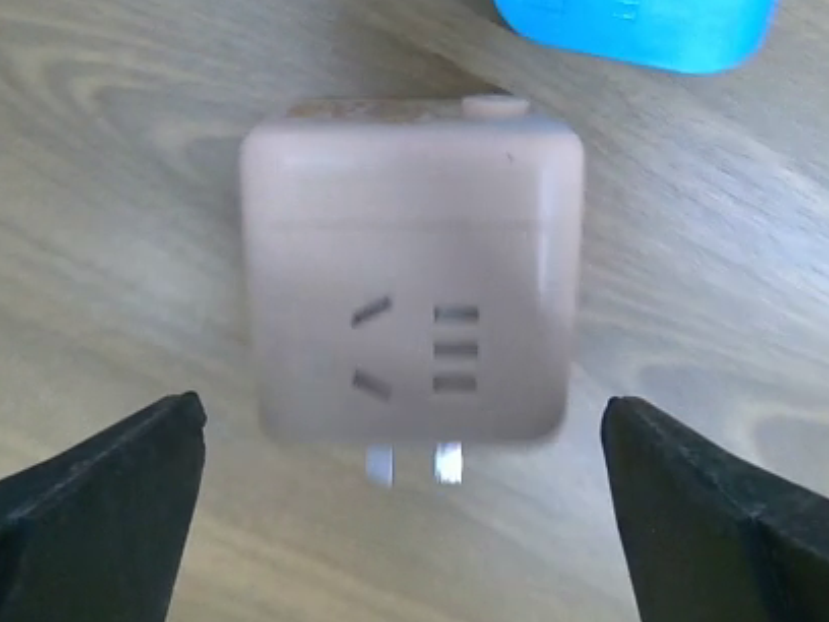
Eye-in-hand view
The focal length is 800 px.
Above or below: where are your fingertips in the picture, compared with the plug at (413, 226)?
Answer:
below
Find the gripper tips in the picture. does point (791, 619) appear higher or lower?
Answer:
lower
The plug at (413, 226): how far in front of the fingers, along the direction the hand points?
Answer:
about 0.4in
